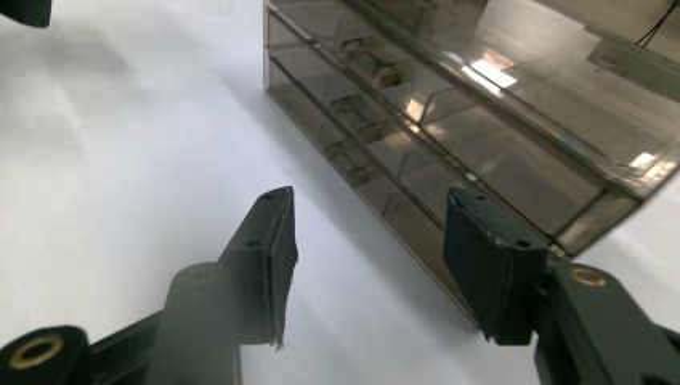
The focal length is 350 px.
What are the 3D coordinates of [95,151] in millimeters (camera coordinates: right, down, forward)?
(-158, -26, 224)

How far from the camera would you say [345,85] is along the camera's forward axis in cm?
20.0

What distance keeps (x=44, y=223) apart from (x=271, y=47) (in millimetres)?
179

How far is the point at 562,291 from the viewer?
6.3 cm

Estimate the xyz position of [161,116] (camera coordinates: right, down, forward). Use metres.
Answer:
(-0.131, -0.056, 0.254)

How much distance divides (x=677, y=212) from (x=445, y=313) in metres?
0.214

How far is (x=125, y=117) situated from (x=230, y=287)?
9.42 inches

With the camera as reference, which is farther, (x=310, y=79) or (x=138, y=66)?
(x=138, y=66)

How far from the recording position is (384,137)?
188 mm

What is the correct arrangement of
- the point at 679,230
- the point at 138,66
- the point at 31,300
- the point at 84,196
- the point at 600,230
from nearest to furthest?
the point at 600,230
the point at 31,300
the point at 84,196
the point at 679,230
the point at 138,66

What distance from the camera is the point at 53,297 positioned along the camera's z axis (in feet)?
0.535

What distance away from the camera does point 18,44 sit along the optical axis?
290 mm

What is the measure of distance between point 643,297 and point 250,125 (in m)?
0.275

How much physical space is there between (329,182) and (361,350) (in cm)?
10.8

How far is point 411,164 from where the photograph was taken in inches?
6.99

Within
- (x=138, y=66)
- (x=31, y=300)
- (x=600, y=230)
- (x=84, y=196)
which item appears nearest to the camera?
(x=600, y=230)

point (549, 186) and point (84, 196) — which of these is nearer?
point (549, 186)

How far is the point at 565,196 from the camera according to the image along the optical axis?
0.120 metres

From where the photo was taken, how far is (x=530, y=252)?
69 mm

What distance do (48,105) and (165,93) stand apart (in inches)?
3.04

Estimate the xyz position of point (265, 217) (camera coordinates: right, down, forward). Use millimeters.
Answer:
(-18, 6, 84)

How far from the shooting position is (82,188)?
20.4cm

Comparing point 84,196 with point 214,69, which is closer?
point 84,196
